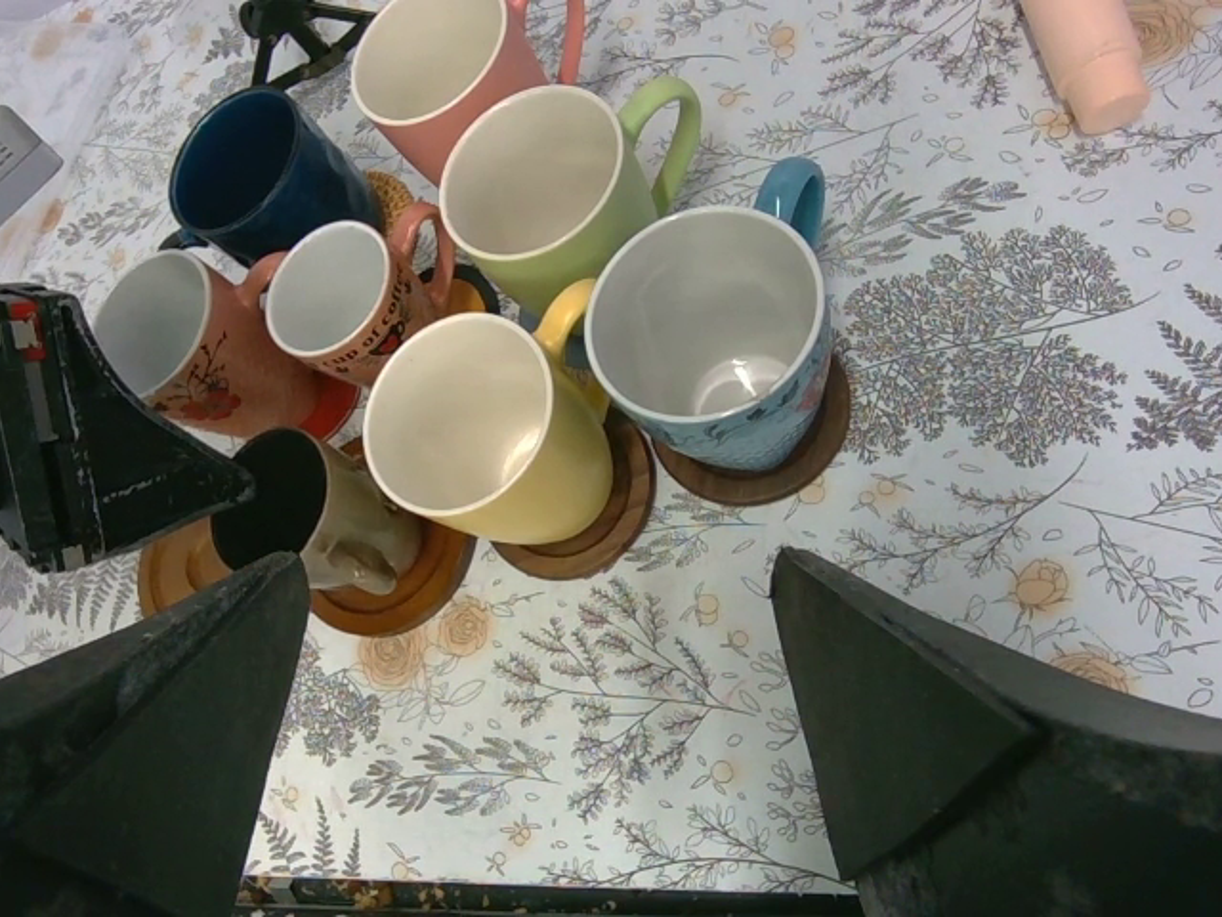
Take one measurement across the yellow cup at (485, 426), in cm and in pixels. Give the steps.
Actual span ≈ 9.0 cm
Endpoints: (468, 313), (503, 541)
Apparent span = √((503 − 468)² + (541 − 313)²) = 231 px
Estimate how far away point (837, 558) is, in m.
0.35
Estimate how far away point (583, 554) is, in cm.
38.3
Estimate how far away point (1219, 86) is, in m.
0.34
